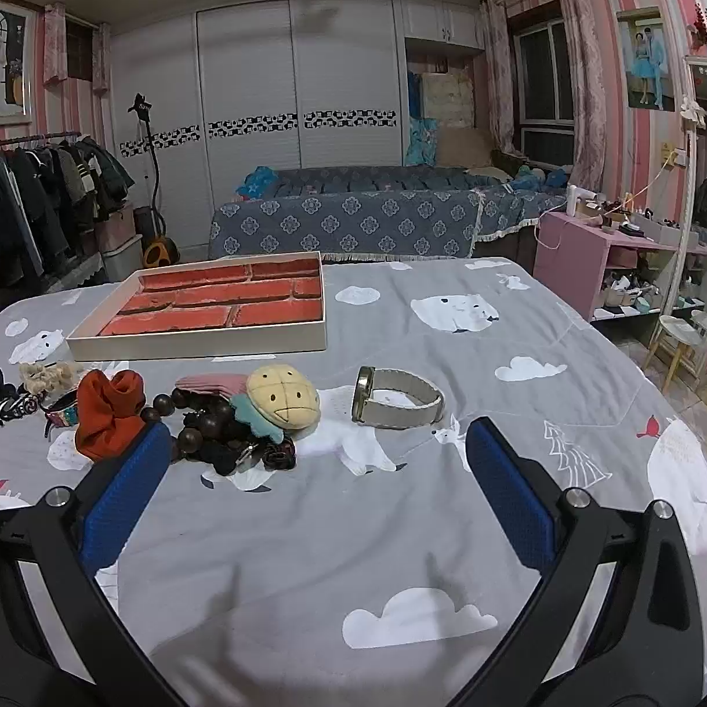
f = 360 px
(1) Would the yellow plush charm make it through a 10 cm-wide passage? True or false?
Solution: true
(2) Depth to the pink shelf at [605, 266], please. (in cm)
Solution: 126.0 cm
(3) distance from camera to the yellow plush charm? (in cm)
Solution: 26.2 cm
